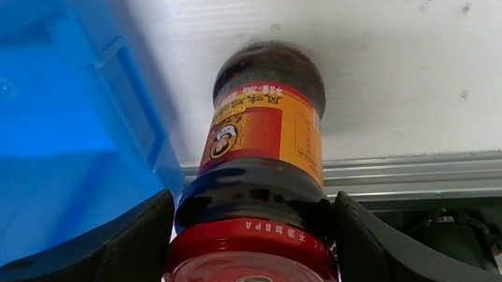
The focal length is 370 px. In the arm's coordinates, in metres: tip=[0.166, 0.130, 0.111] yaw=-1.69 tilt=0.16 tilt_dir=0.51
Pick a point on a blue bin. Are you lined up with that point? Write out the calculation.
Blue bin: at (69, 146)
Going straight down, the gripper lands at: (253, 199)
Gap right in the picture ≈ -0.159 m
Gap up in the picture ≈ -0.072 m (measured parallel to the ground, though from here the point appears above the landing spot)
Picture right, in the arm's axes = (cos(yaw), sin(yaw)) = (cos(-1.69), sin(-1.69)) = (-0.119, -0.993)
Picture up, in the arm's axes = (-sin(yaw), cos(yaw)) = (0.993, -0.119)
Move = gap right × picture right + gap up × picture up = -0.159 × (-0.119, -0.993) + (-0.072) × (0.993, -0.119) = (-0.053, 0.166) m
Target = tip + move = (0.166, 0.130) + (-0.053, 0.166) = (0.113, 0.296) m
Distance to move = √((-0.053)² + 0.166²) = 0.174 m
Lined up (within 0.02 m)? 0.174 ≥ 0.02, so no
